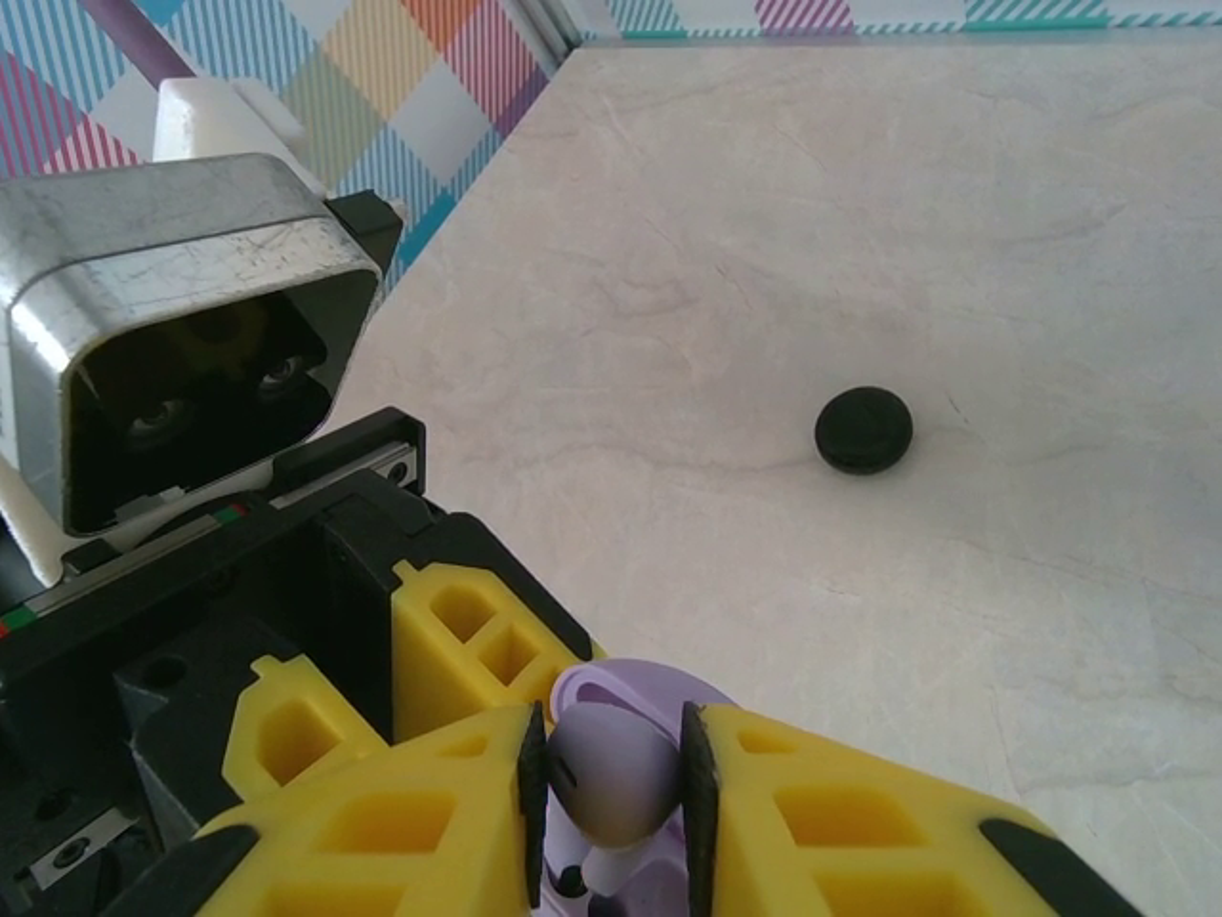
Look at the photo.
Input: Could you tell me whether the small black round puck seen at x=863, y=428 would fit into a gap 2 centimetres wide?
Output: Nope
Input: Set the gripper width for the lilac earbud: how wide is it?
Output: 1.5 centimetres
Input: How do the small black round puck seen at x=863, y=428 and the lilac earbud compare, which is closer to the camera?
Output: The lilac earbud
